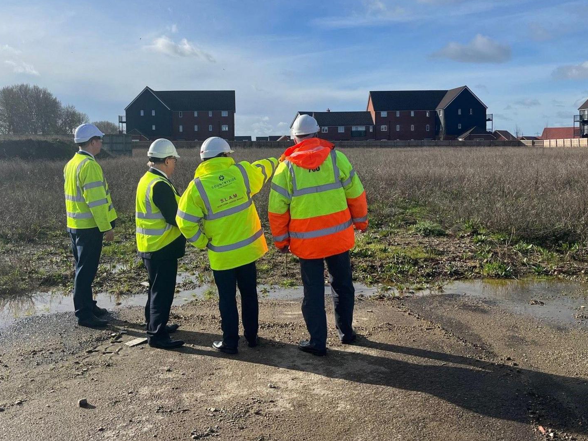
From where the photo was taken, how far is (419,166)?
19.7m

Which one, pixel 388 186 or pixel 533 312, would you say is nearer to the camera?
pixel 533 312

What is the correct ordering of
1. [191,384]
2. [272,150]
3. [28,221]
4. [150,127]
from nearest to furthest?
[191,384]
[28,221]
[272,150]
[150,127]

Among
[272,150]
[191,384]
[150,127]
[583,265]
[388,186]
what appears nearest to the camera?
[191,384]

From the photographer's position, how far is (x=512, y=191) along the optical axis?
487 inches

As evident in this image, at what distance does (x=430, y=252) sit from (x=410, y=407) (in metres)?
5.18

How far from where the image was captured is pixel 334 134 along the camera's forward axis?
6864cm

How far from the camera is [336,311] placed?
4.90 meters

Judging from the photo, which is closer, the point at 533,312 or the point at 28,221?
the point at 533,312

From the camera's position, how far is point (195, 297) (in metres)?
6.76

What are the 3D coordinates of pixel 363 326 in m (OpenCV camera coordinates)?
(0.67, 1.03, 5.31)

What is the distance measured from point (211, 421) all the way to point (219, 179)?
198 centimetres

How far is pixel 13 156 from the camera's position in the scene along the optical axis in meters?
34.6

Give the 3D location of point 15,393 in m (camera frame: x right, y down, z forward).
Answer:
(-2.10, 1.31, 3.96)

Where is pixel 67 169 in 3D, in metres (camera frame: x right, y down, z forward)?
(-2.53, -0.57, 5.86)

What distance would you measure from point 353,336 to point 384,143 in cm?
4818

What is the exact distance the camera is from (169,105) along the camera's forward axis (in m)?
63.1

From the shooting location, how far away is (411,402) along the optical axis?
146 inches

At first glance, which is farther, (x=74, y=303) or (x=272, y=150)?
(x=272, y=150)

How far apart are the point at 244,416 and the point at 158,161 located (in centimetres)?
255

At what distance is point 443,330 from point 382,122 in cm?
6624

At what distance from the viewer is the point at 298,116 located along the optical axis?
4.88 metres

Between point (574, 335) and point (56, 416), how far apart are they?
4445 millimetres
